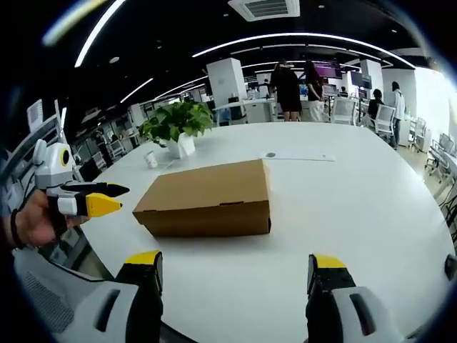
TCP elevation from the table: 134mm.
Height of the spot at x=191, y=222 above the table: 53mm.
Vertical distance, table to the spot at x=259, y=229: 18mm.
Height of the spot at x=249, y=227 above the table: 27mm.
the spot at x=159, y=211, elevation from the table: 88mm.
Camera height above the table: 252mm.
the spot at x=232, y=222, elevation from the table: 47mm.
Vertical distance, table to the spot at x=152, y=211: 89mm.
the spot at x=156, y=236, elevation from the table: 0mm.
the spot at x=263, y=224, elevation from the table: 34mm.
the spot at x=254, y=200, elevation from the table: 94mm.
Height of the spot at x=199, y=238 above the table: 0mm.
